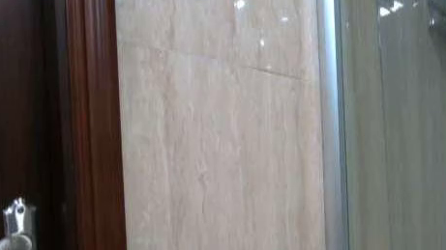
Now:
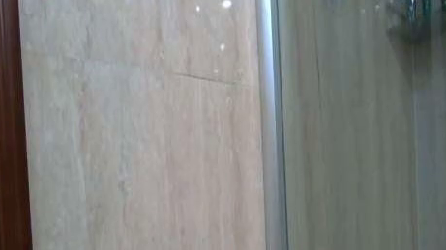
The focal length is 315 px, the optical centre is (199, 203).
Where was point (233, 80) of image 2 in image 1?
[297, 75]
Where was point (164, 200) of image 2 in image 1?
[239, 195]
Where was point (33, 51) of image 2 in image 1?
[123, 41]
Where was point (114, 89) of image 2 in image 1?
[194, 81]
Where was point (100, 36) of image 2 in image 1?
[182, 27]
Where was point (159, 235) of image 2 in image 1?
[234, 230]
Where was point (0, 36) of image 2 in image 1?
[97, 24]
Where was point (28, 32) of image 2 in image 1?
[118, 21]
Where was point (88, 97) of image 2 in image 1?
[172, 89]
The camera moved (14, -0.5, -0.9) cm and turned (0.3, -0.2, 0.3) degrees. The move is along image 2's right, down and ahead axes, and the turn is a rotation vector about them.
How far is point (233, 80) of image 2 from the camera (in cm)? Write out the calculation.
In image 1: (297, 75)
Lens distortion: small, but non-square pixels can throw off triangulation
Depth ≈ 69.7 cm
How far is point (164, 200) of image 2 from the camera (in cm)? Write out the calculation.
In image 1: (239, 195)
Lens distortion: small
Corrected for the turn = (239, 195) rotated by (-0.3, 0.2, -0.3) degrees = (240, 196)
Disparity in x = 240 − 164 = 76 px
Pixels from centre = 240 − 199 = 41 px
Depth = (focal length × move right − pixels from centre × move ahead) ÷ disparity = (315 × 14 − 41 × (-0.9)) ÷ 76 = (4410 − (-36.9)) ÷ 76 = 4446.9 ÷ 76 = 58.5 cm
